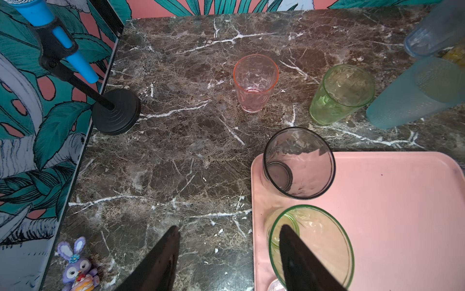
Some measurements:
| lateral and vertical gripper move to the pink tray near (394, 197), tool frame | 310 mm to the right and 134 mm down |
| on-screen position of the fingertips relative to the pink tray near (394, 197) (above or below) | below |
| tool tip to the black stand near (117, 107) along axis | 321 mm |
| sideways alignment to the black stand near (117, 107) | 257 mm to the left |
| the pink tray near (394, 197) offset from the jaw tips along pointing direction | 159 mm |
